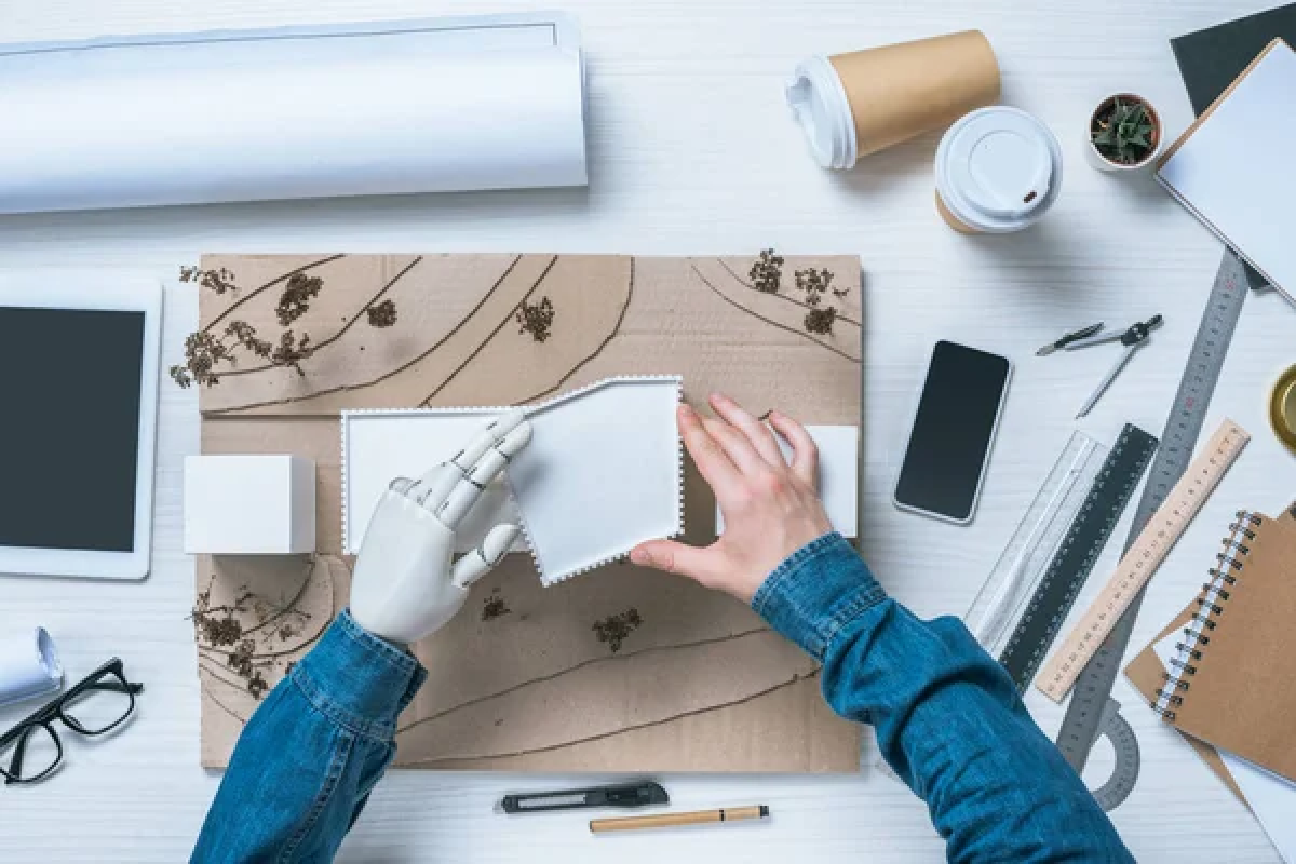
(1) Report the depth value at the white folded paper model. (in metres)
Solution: 1.13 metres
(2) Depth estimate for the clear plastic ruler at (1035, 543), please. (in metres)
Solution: 1.24 metres
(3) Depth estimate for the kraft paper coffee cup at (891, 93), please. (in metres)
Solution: 1.19 metres
